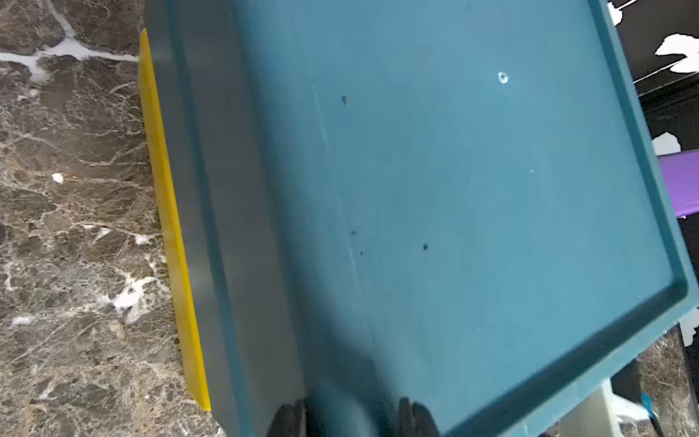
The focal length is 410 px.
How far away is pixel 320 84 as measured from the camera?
0.106 meters

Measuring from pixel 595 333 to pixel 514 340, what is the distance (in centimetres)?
4.3

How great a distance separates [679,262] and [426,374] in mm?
144

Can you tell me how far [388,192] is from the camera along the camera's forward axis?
0.111 metres

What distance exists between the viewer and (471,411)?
0.111m

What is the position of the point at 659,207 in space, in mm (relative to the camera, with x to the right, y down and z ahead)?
(139, -5, 178)

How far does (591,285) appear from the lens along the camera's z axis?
14.9 centimetres

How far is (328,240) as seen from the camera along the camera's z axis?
9.1 cm

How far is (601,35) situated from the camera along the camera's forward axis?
7.23 inches

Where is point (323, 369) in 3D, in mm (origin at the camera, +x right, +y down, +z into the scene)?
(-5, 29, 86)

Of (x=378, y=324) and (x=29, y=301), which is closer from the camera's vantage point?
(x=378, y=324)

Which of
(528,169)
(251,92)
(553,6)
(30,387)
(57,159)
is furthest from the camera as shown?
(57,159)

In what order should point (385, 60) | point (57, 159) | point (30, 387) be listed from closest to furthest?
point (385, 60) < point (30, 387) < point (57, 159)

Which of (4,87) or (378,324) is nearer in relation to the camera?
(378,324)

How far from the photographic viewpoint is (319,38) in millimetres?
109

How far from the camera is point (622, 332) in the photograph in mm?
149

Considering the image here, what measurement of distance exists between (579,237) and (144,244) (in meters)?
0.261

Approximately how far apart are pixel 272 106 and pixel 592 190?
133 mm

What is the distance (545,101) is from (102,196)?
270 millimetres

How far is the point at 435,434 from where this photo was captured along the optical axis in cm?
8.3

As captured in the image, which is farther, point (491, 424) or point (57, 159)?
point (57, 159)

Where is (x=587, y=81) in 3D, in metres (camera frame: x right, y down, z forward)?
(0.104, -0.056, 0.173)

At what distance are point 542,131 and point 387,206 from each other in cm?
8.0
